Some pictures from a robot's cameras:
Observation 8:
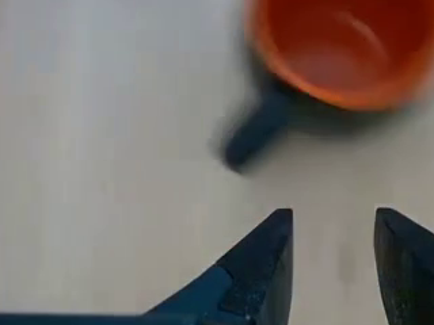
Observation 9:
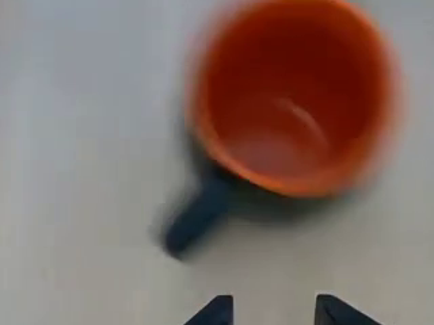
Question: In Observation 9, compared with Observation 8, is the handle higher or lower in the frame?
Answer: lower

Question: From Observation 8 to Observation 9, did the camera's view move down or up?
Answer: up

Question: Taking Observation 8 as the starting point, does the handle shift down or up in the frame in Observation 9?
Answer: down

